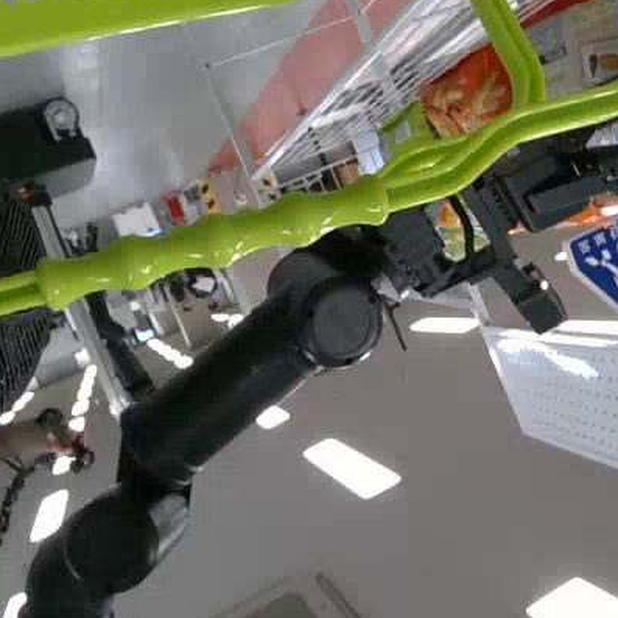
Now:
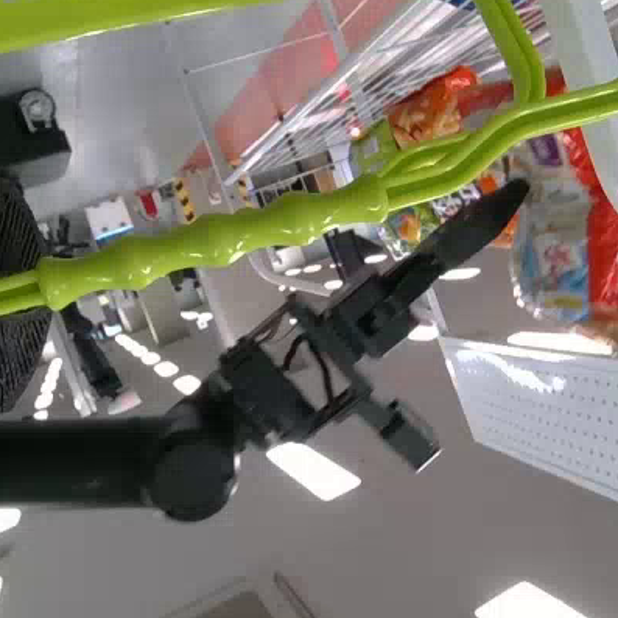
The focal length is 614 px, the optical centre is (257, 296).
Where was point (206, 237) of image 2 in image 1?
moved
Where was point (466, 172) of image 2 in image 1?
moved
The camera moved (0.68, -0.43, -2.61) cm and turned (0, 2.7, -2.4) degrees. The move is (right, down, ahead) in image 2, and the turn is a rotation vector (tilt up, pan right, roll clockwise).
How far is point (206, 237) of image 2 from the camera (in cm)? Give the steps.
Match in image 1: it moved, so can't triangulate
Estimated depth ≈ 15.7 cm
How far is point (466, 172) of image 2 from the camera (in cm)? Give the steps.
Match in image 1: it moved, so can't triangulate
Estimated depth ≈ 16.4 cm
